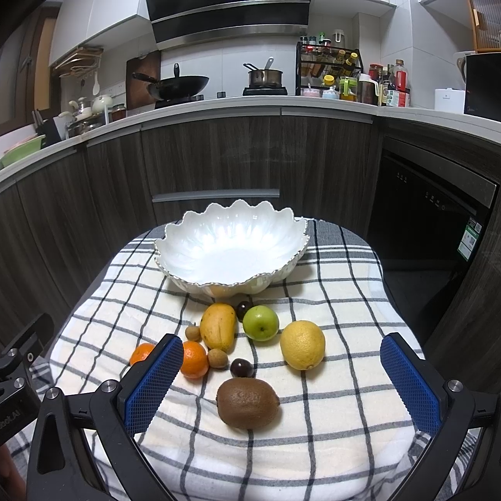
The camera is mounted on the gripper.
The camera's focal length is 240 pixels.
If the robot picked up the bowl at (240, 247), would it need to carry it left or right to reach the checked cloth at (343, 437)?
right

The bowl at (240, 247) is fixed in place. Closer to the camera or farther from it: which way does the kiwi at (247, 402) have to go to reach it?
farther

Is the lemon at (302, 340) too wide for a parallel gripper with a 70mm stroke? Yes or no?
no

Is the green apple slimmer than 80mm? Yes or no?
yes

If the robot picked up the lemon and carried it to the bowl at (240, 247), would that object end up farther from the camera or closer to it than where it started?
farther

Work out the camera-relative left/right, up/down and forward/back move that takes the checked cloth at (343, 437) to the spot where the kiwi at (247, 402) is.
left: 98mm / up: 55mm / back: 3mm

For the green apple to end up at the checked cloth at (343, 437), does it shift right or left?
right

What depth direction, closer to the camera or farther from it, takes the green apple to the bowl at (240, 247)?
farther

